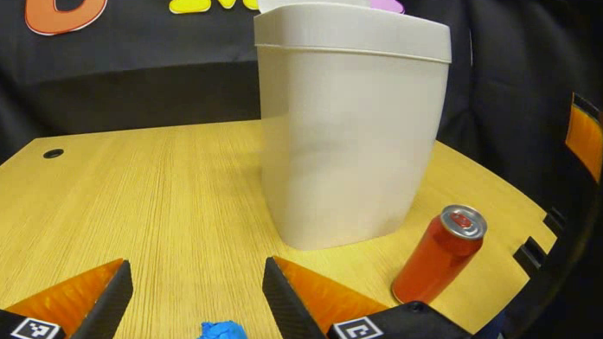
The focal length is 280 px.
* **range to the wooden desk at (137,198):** 335 mm
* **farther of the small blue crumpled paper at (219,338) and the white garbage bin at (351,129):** the white garbage bin
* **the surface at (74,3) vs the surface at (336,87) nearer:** the surface at (336,87)
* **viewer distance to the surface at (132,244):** 257 mm
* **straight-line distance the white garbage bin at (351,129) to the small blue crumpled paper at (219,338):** 219 mm
